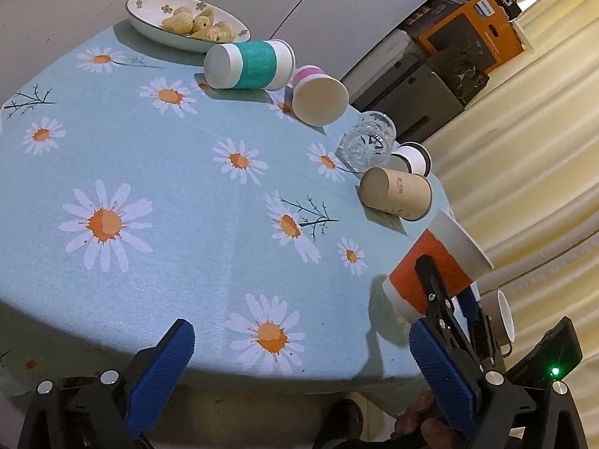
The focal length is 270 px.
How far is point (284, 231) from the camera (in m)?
0.230
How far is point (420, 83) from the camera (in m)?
0.968
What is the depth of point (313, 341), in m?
0.195
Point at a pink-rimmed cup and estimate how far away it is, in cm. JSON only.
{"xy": [320, 98], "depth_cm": 31.4}
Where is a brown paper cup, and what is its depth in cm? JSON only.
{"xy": [400, 194], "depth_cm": 30.9}
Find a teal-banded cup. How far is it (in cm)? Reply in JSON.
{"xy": [264, 64], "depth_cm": 25.2}
